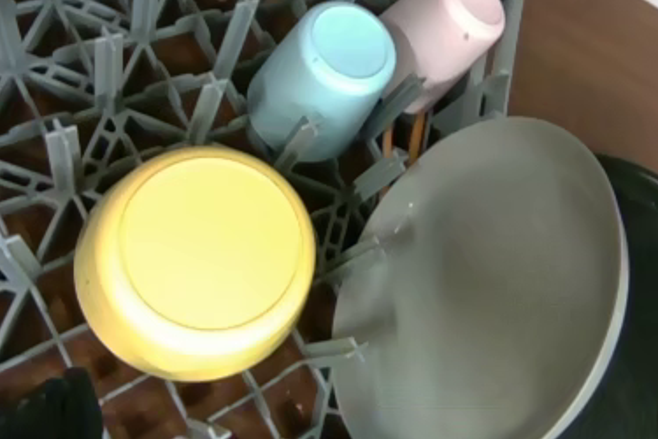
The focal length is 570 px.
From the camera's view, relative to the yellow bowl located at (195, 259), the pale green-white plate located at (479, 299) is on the right.
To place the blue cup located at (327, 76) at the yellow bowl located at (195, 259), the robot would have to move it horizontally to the left in the image.
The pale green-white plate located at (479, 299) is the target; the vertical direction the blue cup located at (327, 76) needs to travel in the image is down.
